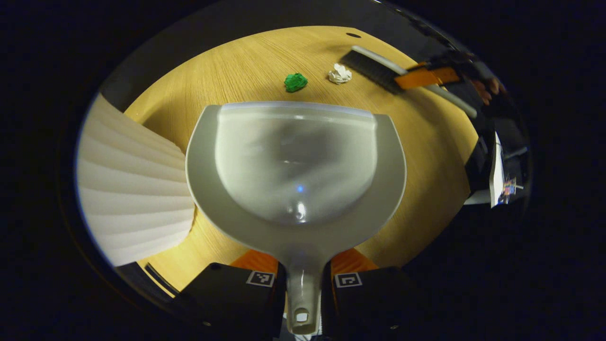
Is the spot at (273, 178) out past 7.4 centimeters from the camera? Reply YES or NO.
YES.
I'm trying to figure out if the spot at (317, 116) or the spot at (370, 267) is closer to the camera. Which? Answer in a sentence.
The spot at (370, 267) is nearer.
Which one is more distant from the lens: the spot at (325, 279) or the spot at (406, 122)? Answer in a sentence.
The spot at (406, 122), it's more distant.
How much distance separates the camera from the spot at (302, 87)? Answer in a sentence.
It's 22.2 centimeters away.
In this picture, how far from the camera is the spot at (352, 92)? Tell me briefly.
Maybe 22.8 centimeters.
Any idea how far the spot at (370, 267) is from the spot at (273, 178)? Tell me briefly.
Around 12.6 centimeters, point to point.
